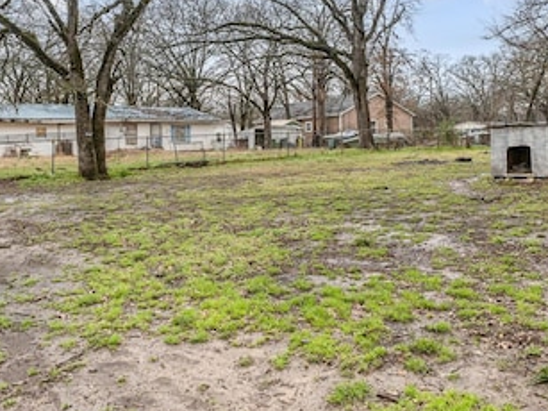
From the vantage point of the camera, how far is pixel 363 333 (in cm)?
320

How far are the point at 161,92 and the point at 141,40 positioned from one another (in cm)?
1547

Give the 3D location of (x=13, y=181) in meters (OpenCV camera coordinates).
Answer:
(-7.30, -0.71, 14.48)

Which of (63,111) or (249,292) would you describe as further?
(63,111)

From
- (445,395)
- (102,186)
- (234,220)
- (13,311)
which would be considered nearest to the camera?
(445,395)

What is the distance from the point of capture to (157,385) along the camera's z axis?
107 inches

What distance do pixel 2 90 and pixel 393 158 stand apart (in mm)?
30817

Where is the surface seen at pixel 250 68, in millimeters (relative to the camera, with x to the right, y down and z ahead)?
(-1629, -9466, 35469)

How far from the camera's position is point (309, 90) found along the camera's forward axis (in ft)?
134

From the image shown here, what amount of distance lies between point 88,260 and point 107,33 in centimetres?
1560

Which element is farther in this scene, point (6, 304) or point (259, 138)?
point (259, 138)

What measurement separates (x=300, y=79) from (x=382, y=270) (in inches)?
1296

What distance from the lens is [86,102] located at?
45.3ft

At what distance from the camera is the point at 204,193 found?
10.4m

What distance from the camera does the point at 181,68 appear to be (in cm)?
3614

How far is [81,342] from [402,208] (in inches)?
213

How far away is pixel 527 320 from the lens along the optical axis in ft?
10.8

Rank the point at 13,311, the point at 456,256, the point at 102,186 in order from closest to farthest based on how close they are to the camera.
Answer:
the point at 13,311
the point at 456,256
the point at 102,186

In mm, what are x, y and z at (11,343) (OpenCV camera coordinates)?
(-1607, 832, 3259)

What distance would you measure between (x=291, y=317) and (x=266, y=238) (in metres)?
2.42

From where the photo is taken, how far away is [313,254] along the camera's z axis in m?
5.13

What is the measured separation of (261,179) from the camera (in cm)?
1307

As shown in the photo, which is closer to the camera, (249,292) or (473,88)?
(249,292)
